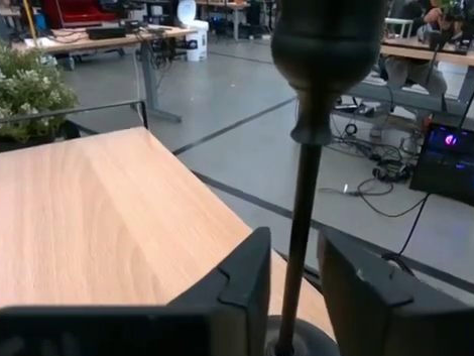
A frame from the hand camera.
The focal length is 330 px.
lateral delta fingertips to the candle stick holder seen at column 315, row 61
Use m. 0.002 m right
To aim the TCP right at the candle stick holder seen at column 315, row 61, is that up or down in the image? up
